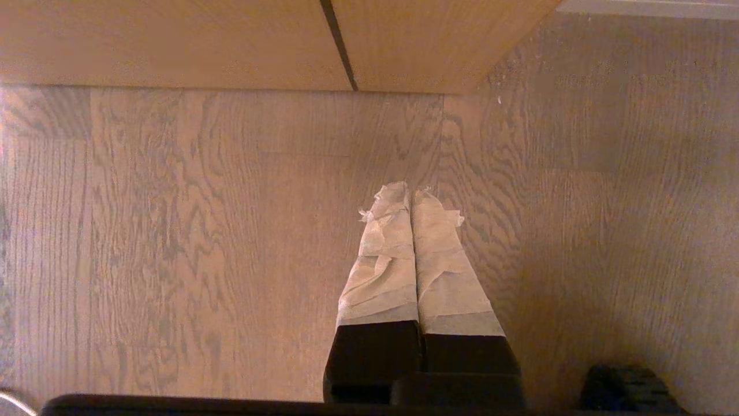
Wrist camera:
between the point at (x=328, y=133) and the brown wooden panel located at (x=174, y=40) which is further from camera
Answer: point at (x=328, y=133)
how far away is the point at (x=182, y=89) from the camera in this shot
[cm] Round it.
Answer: 56
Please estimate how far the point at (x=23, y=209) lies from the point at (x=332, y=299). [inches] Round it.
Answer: 20
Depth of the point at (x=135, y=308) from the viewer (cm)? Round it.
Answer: 60
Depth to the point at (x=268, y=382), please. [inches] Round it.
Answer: 24
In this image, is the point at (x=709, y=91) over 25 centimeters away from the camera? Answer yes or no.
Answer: yes
